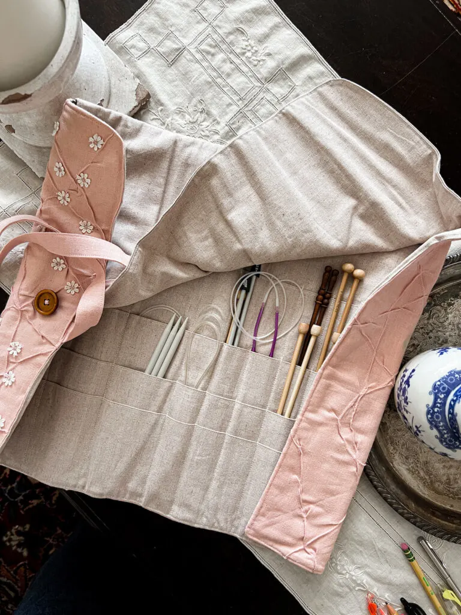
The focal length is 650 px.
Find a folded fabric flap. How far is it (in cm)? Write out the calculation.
Pixel: (341, 419)
Opposite edges: (280, 552), (434, 239)
Size in the image = sqrt((434 - 280)**2 + (552 - 239)**2) = 349 px
True size ~ 41.0 cm
Depth = focal length * true size / size in the image = 650 * 41.0 / 349 = 76.4 cm
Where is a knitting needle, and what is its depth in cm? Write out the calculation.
Pixel: (335, 312)
Opposite edges: (317, 370), (350, 262)
Size in the image = sqrt((350 - 317)**2 + (370 - 262)**2) = 113 px
True size ~ 13.7 cm
Depth = focal length * true size / size in the image = 650 * 13.7 / 113 = 78.8 cm
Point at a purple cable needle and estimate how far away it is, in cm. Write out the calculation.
Pixel: (275, 334)
Opposite edges: (272, 356), (276, 307)
Size in the image = sqrt((276 - 272)**2 + (356 - 307)**2) = 49 px
True size ~ 6.0 cm
Depth = focal length * true size / size in the image = 650 * 6.0 / 49 = 79.6 cm
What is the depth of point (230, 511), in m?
0.776
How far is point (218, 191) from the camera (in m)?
0.774
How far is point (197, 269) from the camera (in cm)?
79.3
